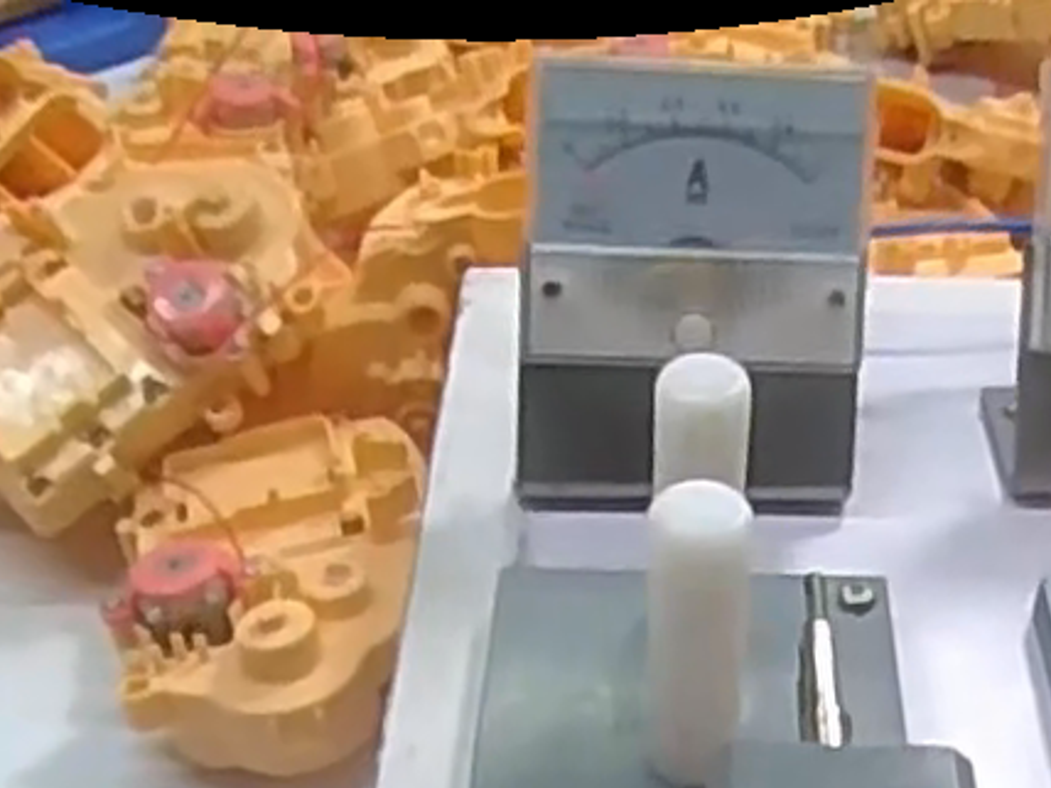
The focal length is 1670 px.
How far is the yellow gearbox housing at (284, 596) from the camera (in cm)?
37.3
